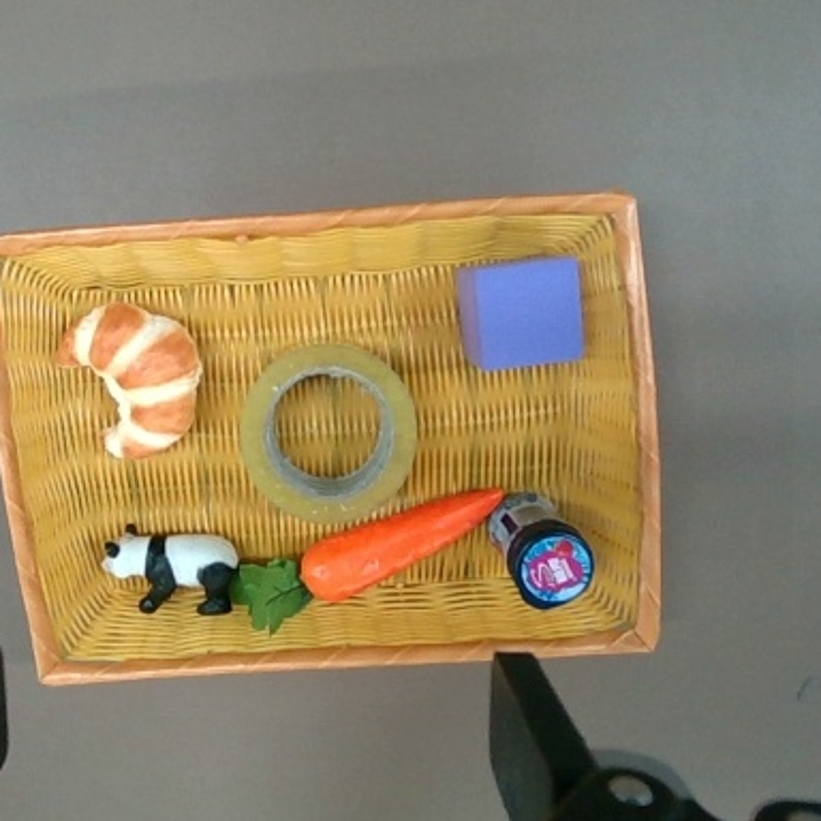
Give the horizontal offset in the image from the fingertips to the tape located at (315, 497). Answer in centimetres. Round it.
right by 2 cm
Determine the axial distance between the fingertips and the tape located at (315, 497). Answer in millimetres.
363 mm
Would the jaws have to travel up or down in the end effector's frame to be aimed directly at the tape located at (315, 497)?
down
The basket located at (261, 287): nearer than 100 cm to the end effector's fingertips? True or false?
true
